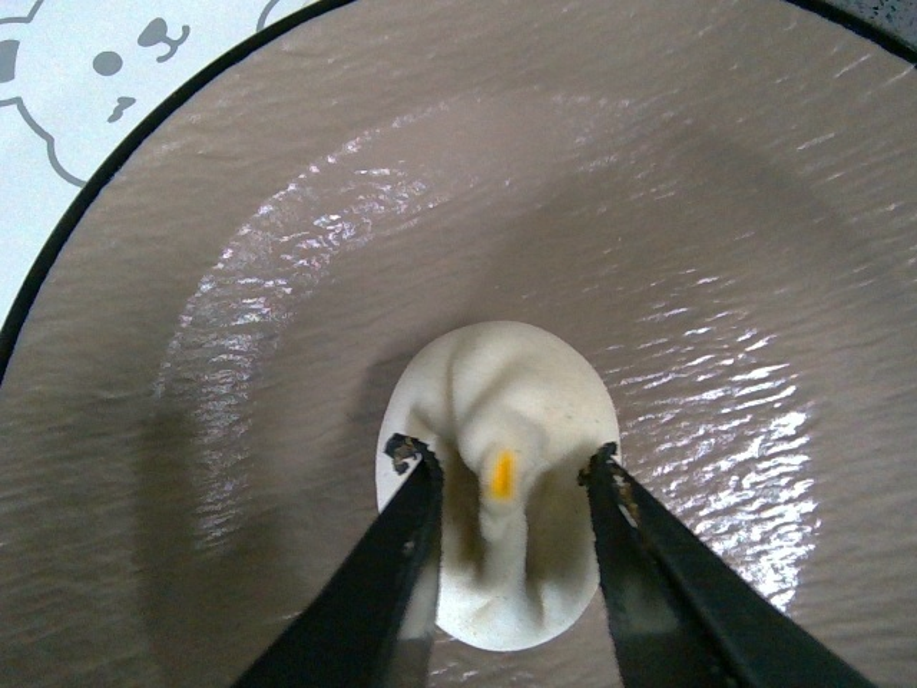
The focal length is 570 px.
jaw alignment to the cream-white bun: right 0.000 meters and up 0.013 meters
